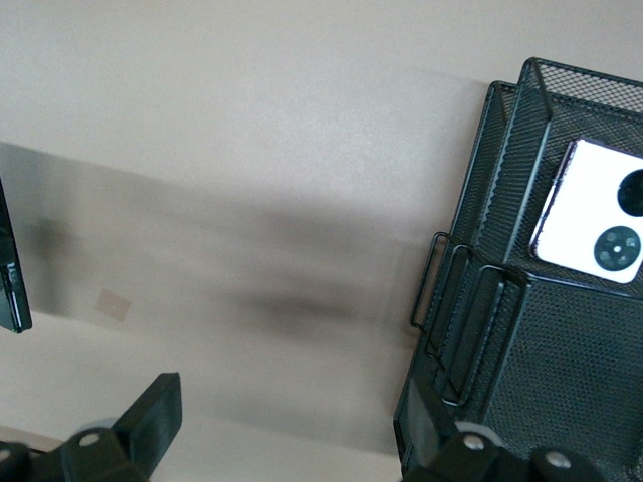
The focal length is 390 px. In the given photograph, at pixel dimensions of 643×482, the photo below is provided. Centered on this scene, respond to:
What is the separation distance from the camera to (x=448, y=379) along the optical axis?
259mm

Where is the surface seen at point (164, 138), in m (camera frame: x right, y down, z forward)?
(-0.141, -0.092, 0.342)

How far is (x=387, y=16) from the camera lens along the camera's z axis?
0.32m

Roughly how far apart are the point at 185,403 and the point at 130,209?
0.649 ft

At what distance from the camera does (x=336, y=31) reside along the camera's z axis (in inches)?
12.74

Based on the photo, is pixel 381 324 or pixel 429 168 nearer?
pixel 429 168

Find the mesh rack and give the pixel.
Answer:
(543, 362)

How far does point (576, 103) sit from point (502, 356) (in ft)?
0.80

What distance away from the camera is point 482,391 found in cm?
22.3

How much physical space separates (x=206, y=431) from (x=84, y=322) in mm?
161

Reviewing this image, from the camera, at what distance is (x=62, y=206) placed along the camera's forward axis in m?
0.35

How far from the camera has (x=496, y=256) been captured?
0.782 ft

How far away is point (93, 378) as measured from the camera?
1.261 ft

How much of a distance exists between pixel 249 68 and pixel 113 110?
12.7cm

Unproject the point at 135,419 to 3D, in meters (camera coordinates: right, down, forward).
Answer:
(-0.057, 0.054, 0.117)

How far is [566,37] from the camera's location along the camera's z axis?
32.1 cm

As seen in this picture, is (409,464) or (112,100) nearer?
(409,464)

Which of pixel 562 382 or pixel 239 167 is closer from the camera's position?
pixel 239 167
